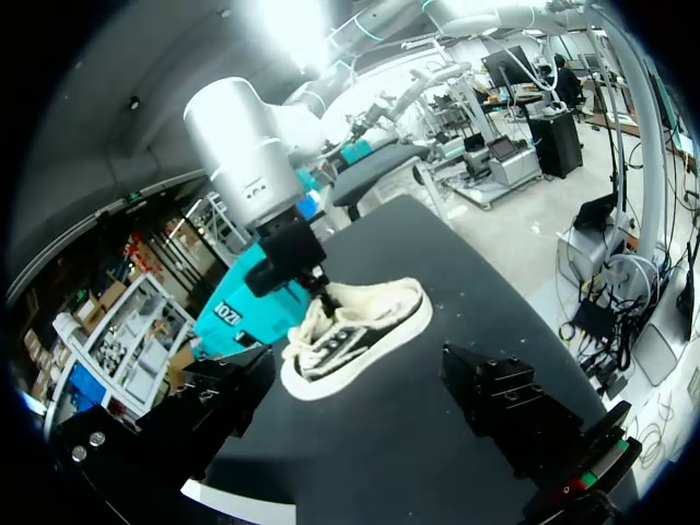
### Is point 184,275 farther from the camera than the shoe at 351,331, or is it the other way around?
Point 184,275 is more distant.

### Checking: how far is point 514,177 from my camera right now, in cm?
I'd estimate 147.1 cm.

